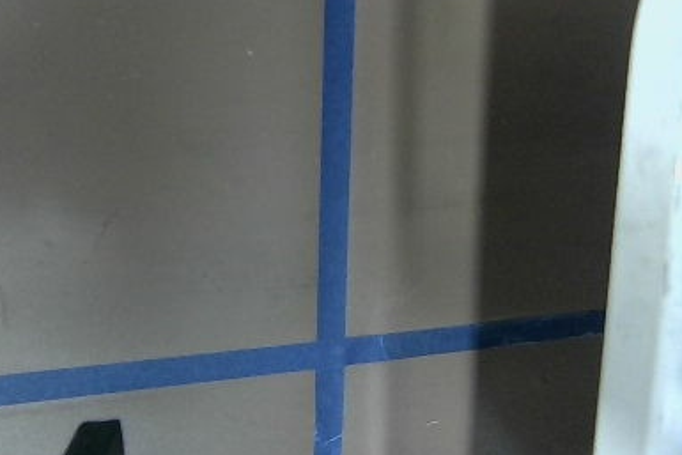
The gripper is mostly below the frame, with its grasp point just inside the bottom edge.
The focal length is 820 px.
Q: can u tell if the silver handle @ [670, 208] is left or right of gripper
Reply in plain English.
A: Pretty sure it's right.
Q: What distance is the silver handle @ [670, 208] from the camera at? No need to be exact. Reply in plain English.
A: Maybe 141 millimetres.
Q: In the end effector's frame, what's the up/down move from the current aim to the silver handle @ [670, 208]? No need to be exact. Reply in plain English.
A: A correction of 48 millimetres up.
